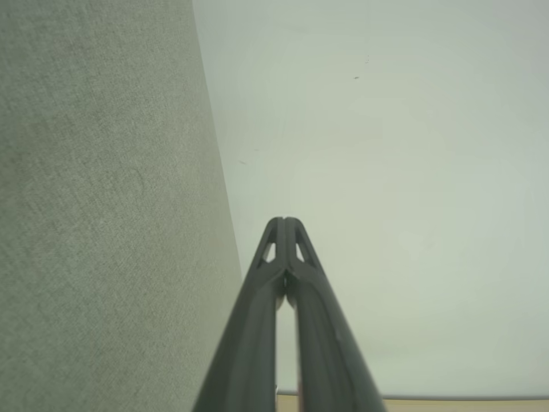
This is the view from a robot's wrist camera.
Operator: Measure how far the surface at (372,254) and the surface at (123,122) are from each other. (Unit: mm) Answer in a sentence.
Robot: It's about 610 mm.
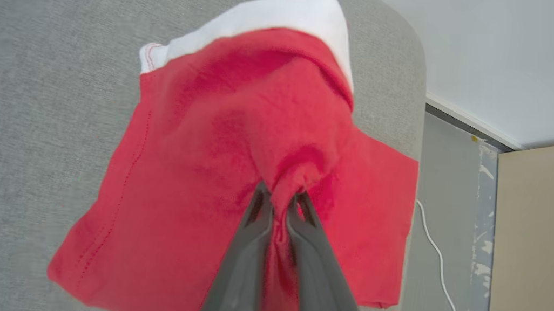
Operator: Measure how far the surface at (391,268) and the surface at (374,200) are from each other. (Unit: mm) Answer in a sentence.
Robot: It's about 74 mm.
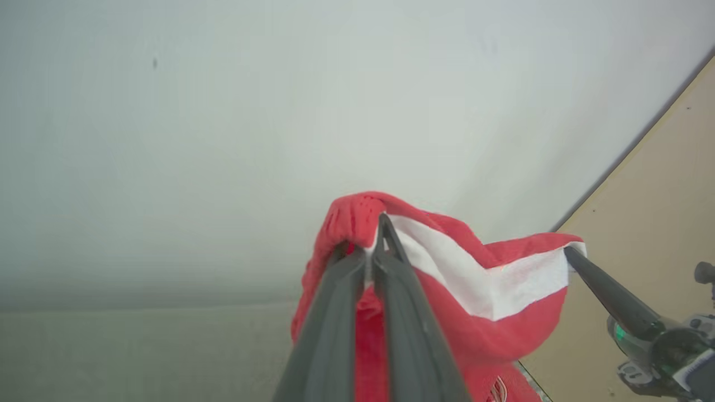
Operator: Measure how far the surface at (273,196) and the surface at (224,285) are from each other. (Unit: mm) Answer in a sentence.
Robot: It's about 213 mm.
